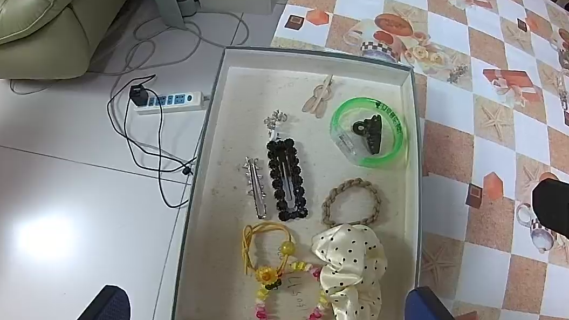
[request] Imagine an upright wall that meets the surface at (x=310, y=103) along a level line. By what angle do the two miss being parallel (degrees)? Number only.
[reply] 87
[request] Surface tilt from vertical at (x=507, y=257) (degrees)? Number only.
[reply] 90
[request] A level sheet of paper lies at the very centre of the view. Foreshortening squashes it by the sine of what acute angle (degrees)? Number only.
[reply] 69
